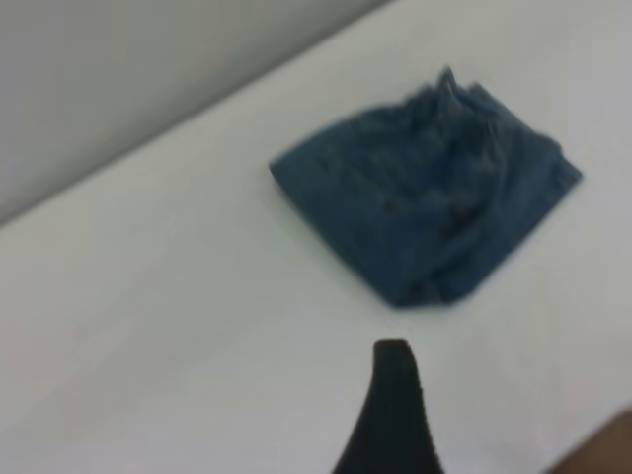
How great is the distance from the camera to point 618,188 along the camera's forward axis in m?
0.594

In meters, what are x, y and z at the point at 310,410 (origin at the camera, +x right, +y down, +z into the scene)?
(-0.010, 0.140, 0.508)

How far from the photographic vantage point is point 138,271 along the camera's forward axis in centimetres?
59.9

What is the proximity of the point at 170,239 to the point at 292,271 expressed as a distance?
0.439 feet

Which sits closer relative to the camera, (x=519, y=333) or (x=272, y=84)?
(x=519, y=333)

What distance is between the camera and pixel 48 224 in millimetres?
639

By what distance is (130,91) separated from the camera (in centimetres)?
64.0

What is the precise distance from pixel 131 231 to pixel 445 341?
1.094 ft

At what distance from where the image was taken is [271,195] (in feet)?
2.079

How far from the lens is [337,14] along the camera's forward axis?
2.463 ft

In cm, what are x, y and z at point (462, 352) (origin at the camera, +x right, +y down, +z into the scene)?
(12.0, 9.3, 52.2)

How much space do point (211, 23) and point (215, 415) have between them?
400 millimetres

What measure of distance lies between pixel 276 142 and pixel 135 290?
0.727 feet

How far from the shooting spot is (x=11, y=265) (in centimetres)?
61.5

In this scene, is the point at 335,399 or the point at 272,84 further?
the point at 272,84

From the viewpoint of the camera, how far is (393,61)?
71.9cm

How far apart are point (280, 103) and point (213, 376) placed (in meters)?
0.332

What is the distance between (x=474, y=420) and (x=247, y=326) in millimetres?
213

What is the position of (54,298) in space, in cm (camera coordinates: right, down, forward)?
(-25.9, 5.3, 59.1)

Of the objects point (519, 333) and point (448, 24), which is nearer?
point (519, 333)

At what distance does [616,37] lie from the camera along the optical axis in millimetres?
706
